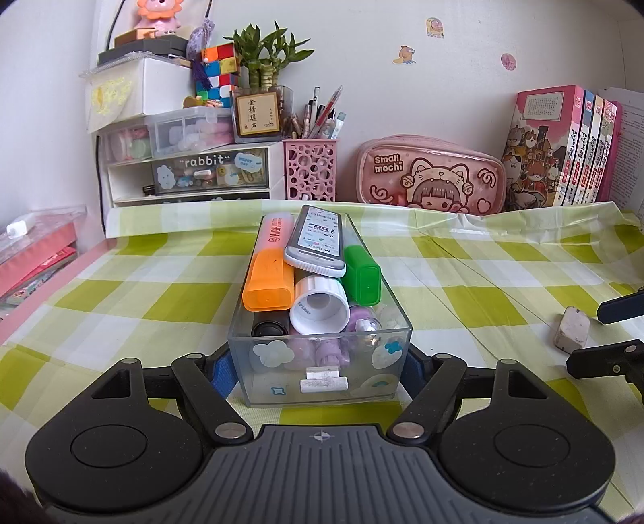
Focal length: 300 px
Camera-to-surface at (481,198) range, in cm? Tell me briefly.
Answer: The camera is 38.0 centimetres from the surface at (481,198).
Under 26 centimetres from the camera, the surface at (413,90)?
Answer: No.
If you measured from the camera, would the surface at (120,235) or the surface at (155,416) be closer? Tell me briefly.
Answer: The surface at (155,416), by the look of it.
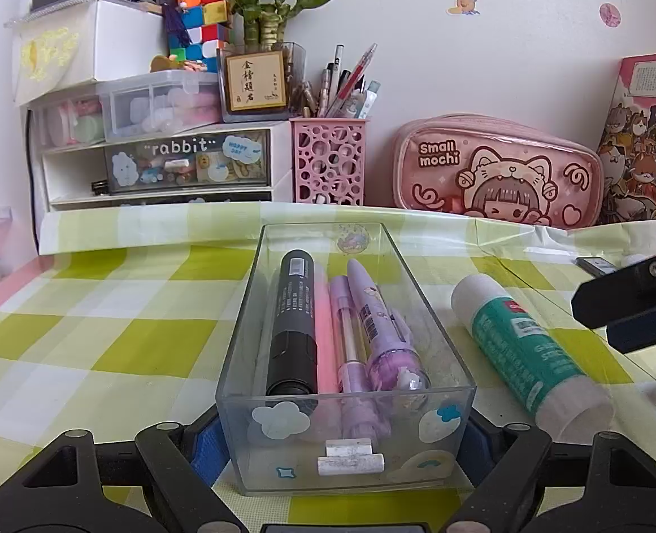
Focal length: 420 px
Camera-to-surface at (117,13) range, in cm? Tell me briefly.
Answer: The camera is 27.2 centimetres from the surface at (117,13).
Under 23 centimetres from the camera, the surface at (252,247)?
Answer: No.
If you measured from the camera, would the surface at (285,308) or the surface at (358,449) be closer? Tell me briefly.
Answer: The surface at (358,449), by the look of it.
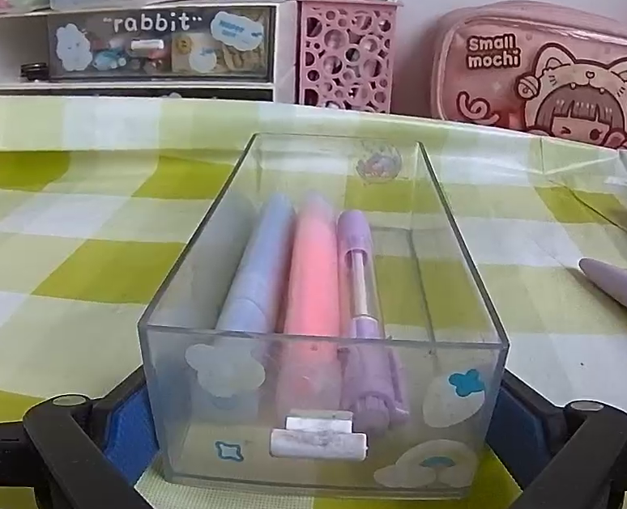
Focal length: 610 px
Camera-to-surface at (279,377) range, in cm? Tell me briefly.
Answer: The camera is 11.5 centimetres from the surface at (279,377).
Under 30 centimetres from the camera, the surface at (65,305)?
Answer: Yes.
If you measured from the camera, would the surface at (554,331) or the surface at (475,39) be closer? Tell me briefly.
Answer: The surface at (554,331), by the look of it.
